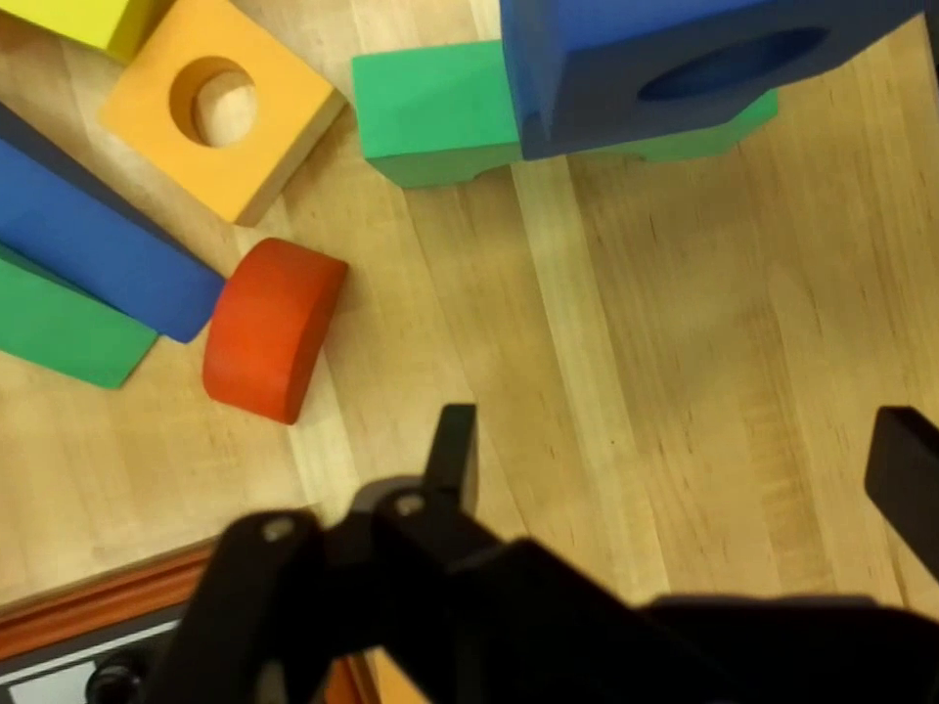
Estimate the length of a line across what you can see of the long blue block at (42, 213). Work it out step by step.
Actual span ≈ 4.6 cm
Edges: (14, 250), (80, 165)
Span in the image = √((80 - 14)² + (250 - 165)²) = 108 px
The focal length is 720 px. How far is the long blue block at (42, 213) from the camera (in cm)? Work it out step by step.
Distance = focal length × actual span / span in the image = 720 × 4.6 / 108 = 30.7 cm
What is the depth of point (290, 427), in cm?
34.2
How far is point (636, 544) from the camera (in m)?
0.35
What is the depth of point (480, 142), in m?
0.26
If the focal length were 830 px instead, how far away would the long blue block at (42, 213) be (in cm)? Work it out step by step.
Distance = focal length × actual span / span in the image = 830 × 4.6 / 108 = 35.4 cm
